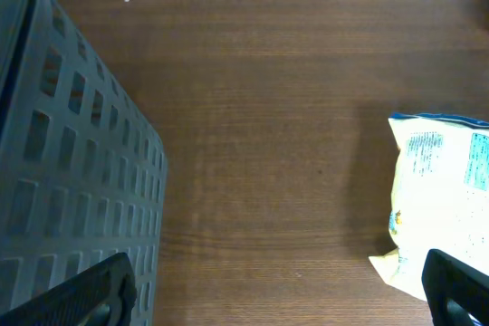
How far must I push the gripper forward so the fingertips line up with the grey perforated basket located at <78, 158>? 94 millimetres.
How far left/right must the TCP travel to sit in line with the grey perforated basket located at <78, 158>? 126 millimetres to the left.
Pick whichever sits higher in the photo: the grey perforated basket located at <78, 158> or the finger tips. The grey perforated basket located at <78, 158>.
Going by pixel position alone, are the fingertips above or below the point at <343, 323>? Above.
